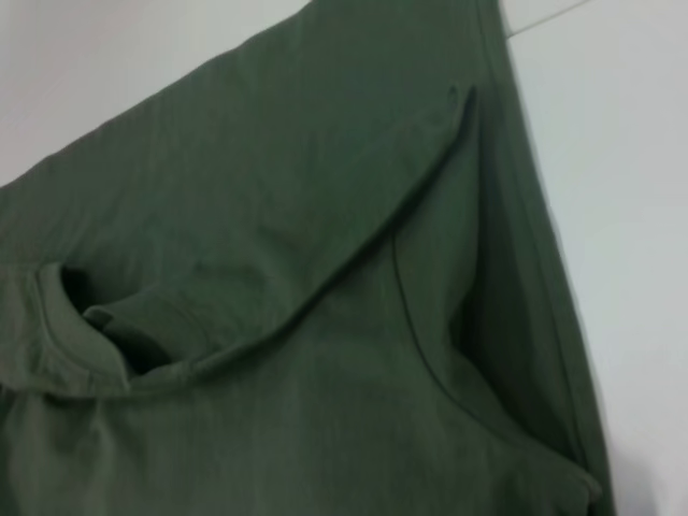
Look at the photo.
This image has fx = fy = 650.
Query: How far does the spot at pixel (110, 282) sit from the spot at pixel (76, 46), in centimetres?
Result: 34.8
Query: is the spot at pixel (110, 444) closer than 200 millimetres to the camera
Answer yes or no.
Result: no
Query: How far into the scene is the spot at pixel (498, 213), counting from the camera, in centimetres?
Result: 27.9
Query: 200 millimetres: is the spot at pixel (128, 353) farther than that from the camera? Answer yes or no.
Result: yes
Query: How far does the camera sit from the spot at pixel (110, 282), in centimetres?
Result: 42.4
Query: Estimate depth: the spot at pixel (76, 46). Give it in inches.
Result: 25.9
